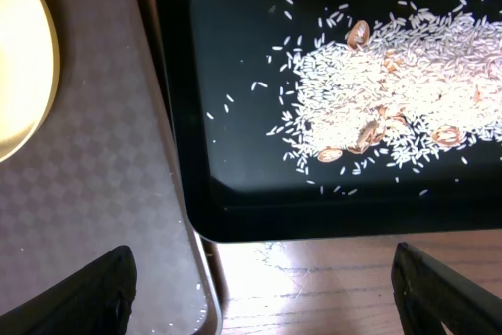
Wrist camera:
[request] From the wrist camera view, how far is the yellow plate at pixel <0, 55> from the fingertips?
[reply] approximately 27.0 centimeters
[request] how far ahead along the gripper direction is the black tray at pixel <252, 202>
[reply] approximately 14.6 centimeters
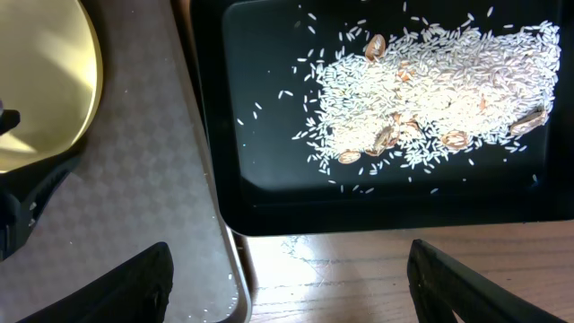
[request] From the wrist camera view, how far is the black tray at pixel <280, 200> from the fingertips?
[reply] approximately 16.1 centimeters
[request] how far ahead along the gripper direction is the yellow plate at pixel <50, 55>
[reply] approximately 18.2 centimeters
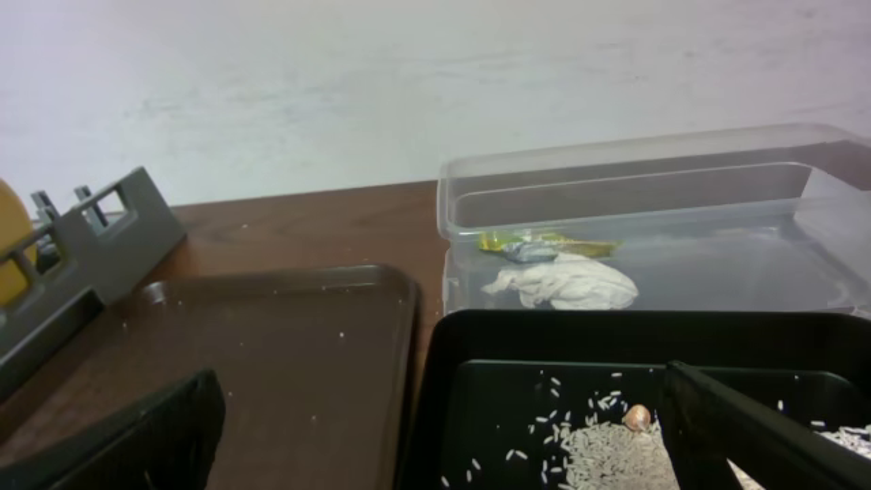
[request] From the wrist camera view, how far is the black tray at pixel <791, 358> from the fingertips?
[reply] approximately 29.6 centimeters
